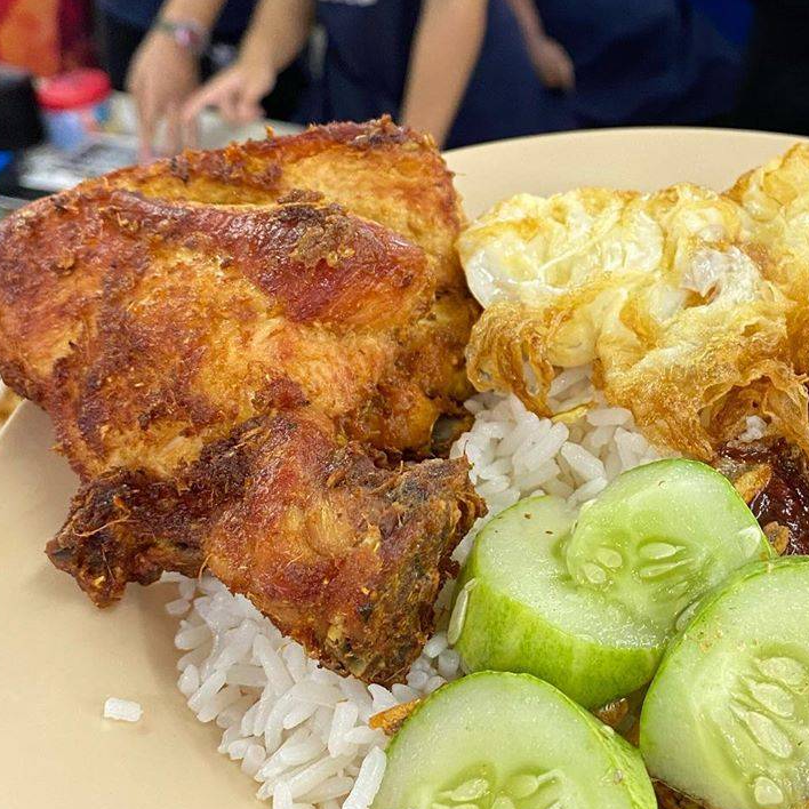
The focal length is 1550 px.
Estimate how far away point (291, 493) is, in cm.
101.5
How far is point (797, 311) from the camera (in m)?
1.148
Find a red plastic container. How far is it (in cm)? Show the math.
Location: (74, 106)
Edges: (58, 147), (89, 71)
Apparent size = sqrt((89 - 58)^2 + (147 - 71)^2) = 82 px
True size: about 10.3 cm
Distance from the camera = focal length * true size / apparent size = 1550 * 10.3 / 82 = 194.7 cm
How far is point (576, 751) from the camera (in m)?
0.951
